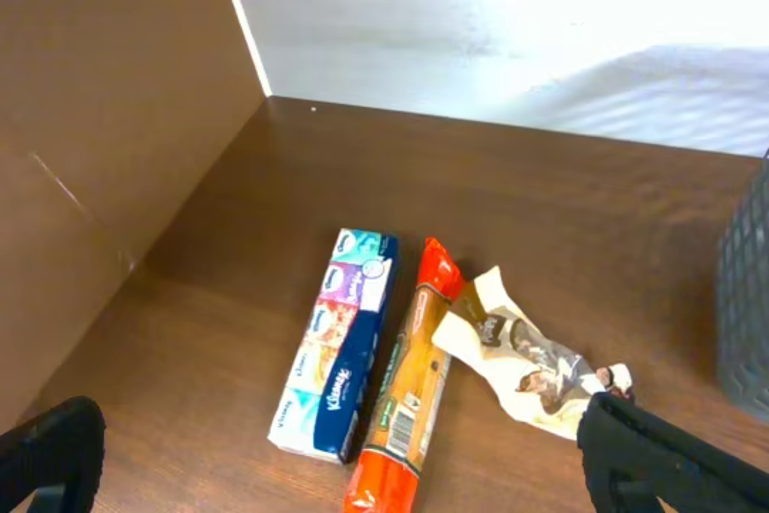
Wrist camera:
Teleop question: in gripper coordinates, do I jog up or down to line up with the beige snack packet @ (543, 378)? down
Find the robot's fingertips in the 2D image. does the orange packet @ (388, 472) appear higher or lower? lower
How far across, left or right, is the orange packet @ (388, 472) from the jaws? right by 26mm
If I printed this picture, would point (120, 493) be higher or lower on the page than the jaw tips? lower
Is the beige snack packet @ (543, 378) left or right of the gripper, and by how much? right by 183mm
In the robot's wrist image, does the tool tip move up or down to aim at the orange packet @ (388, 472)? down
